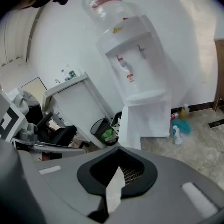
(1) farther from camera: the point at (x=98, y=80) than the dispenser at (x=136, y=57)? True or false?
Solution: true
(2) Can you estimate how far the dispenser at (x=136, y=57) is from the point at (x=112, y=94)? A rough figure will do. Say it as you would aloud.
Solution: four hundred eighty-nine millimetres
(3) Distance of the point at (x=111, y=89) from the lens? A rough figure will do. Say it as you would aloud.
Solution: six hundred eighty-nine millimetres
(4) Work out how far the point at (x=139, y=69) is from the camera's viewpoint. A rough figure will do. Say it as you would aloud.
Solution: two hundred eighty-six millimetres
